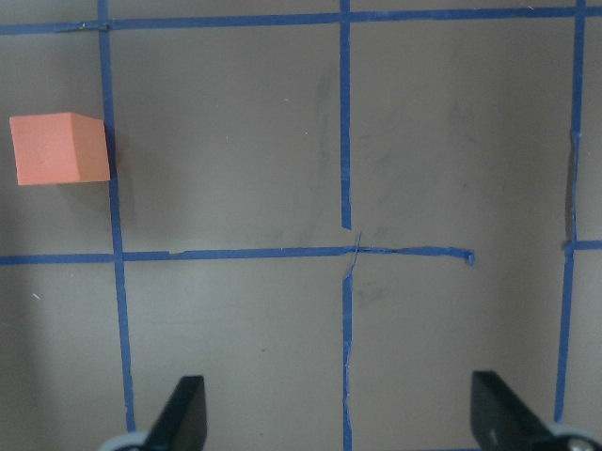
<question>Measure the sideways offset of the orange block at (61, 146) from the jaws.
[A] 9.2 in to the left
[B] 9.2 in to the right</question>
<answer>A</answer>
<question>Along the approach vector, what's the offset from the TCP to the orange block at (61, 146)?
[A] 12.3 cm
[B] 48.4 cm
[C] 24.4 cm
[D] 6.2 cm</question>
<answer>C</answer>
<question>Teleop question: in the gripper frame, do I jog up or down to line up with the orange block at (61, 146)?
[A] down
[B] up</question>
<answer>B</answer>
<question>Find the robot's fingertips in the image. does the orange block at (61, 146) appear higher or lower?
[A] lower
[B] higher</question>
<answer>B</answer>
